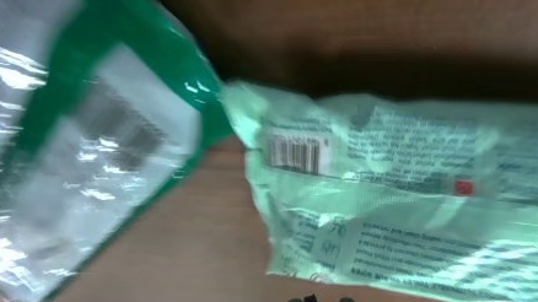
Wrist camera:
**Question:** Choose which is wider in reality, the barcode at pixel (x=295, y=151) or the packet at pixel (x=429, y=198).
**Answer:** The packet.

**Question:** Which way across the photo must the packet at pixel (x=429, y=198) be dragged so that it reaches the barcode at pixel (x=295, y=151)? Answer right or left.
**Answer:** Left.

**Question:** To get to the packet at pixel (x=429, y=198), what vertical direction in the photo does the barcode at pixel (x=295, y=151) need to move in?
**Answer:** Down.

